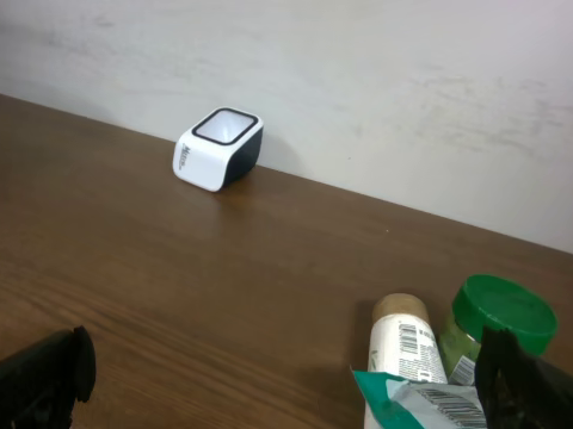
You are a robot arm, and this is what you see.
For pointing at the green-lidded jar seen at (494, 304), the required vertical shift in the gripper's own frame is down.
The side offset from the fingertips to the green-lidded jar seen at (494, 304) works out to 157 mm right.
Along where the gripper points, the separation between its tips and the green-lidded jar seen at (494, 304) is 153 mm.
